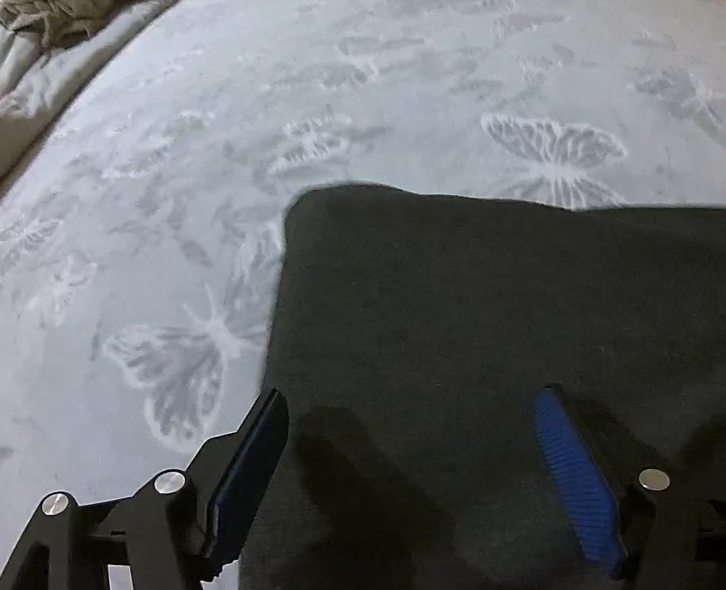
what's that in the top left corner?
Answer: some bunched-up fabric
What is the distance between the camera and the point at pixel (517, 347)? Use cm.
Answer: ~14 cm
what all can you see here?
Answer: there's a dark folded-looking cloth on a pale patterned sheet, some bunched fabric in the corner, and two gripper fingers.
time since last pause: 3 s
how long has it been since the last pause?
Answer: 3 seconds
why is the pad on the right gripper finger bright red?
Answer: it isn't red, the pad on the right finger is blue.
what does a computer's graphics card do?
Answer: it handles drawing the images and video that show up on the screen.
